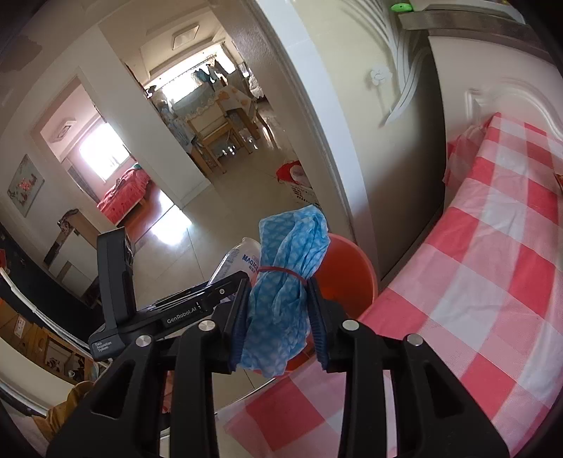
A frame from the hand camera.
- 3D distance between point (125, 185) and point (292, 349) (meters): 3.95
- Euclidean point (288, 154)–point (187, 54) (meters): 4.35
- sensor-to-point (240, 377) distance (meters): 0.73
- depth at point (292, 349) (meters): 0.10
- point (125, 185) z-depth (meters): 2.94
